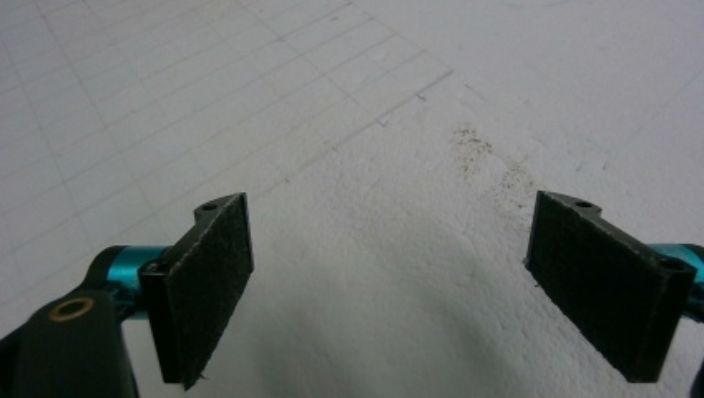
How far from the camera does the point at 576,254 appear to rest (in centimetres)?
7.8

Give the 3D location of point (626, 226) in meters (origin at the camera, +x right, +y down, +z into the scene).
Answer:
(0.096, 0.010, 0.125)

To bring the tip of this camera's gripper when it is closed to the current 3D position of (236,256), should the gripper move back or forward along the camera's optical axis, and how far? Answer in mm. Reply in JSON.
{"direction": "back", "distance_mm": 24}

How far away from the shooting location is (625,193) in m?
0.132

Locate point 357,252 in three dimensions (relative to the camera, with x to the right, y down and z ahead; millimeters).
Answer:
(2, 19, 125)

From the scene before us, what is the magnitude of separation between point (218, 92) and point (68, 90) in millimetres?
78

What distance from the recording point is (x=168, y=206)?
0.139m

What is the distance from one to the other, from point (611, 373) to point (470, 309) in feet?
0.135

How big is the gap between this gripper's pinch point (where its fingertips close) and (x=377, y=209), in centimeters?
2.2

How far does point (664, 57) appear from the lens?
170 mm

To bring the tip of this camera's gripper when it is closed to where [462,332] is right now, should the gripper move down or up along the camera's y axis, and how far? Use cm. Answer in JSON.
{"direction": "down", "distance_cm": 3.4}

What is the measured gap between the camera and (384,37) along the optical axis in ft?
0.616

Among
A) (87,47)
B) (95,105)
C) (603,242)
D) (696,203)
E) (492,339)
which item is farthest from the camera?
(87,47)

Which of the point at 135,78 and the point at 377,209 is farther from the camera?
the point at 135,78

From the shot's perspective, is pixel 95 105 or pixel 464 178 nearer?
pixel 464 178

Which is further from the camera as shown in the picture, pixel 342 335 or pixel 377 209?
pixel 377 209

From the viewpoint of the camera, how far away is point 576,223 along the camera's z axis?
78 millimetres

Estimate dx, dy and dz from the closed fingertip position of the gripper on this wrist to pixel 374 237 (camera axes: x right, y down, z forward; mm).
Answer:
(-1, 7, 15)

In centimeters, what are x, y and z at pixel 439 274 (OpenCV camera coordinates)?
(2.9, 2.5, 12.0)

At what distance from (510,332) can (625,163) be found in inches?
3.36

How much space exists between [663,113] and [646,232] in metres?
0.063

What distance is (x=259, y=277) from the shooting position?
12.2 cm

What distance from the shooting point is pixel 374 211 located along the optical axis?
133mm

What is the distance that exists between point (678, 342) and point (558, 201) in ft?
0.220

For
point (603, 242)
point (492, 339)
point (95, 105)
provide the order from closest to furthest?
point (603, 242)
point (492, 339)
point (95, 105)

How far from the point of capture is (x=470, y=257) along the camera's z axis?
0.400 feet

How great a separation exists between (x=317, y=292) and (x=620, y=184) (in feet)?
0.389
